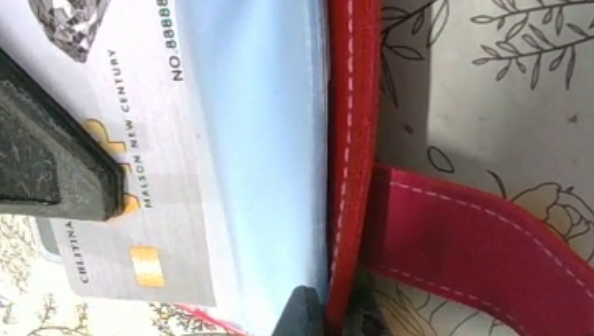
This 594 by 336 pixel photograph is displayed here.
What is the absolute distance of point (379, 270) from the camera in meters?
0.139

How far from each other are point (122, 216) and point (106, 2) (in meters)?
0.054

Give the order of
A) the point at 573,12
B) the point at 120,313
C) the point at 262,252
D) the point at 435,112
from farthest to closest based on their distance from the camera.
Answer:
the point at 120,313 > the point at 262,252 > the point at 435,112 > the point at 573,12

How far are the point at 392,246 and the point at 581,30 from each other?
53mm

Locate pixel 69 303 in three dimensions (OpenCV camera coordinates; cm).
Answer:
(-8.4, 5.0, 26.5)

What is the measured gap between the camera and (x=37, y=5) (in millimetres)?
167

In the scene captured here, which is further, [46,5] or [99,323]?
[99,323]

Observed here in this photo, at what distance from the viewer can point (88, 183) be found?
0.570 ft

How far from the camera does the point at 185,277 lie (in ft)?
0.594

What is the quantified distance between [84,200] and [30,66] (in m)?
0.034

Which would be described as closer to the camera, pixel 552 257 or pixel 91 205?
pixel 552 257

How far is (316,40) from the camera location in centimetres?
12.4

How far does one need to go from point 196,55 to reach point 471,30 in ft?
0.196

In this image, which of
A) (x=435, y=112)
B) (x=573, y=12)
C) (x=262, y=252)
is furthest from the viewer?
(x=262, y=252)

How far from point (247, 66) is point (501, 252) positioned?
2.33 inches

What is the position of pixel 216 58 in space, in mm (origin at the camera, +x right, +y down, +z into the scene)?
(-16, -22, 145)

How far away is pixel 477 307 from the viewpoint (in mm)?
126

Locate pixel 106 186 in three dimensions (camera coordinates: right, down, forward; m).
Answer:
(-0.046, 0.005, 0.174)

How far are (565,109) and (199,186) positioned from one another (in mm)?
86

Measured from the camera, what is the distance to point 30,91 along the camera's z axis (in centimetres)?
17.2

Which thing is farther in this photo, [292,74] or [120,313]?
[120,313]

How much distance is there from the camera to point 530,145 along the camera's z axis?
0.372 feet

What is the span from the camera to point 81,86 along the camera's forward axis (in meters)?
0.171
